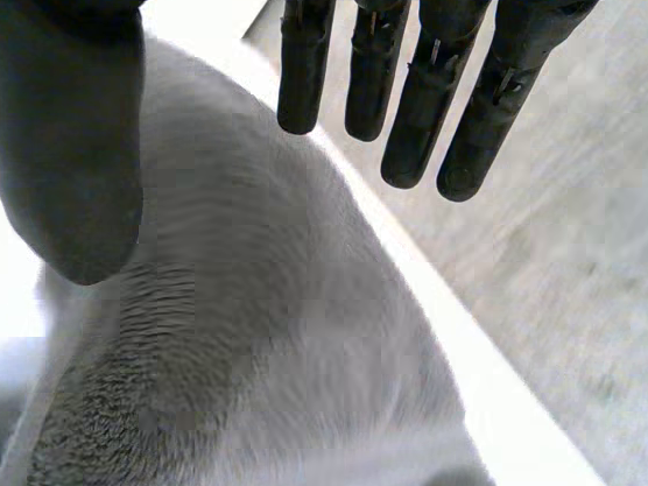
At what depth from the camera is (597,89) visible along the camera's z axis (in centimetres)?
54.2

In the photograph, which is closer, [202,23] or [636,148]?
[636,148]

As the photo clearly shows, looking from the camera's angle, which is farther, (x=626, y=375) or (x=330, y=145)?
(x=330, y=145)

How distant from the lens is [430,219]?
0.649 metres

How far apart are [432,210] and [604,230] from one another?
0.672 ft

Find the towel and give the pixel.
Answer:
[259,349]

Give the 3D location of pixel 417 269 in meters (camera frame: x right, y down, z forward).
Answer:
(0.121, 0.035, 0.603)

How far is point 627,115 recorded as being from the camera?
527 millimetres

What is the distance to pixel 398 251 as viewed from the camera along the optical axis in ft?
1.986

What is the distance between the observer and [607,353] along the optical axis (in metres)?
0.532

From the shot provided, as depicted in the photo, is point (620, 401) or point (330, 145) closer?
point (620, 401)

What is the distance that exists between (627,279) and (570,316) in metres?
0.073

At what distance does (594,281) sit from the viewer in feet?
1.772

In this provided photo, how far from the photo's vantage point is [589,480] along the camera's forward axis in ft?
1.676

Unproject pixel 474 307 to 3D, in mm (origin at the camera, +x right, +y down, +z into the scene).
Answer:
(198, 84, 613)

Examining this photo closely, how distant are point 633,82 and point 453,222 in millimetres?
252

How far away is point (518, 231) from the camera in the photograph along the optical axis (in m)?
0.587

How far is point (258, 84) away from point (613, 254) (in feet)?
1.718
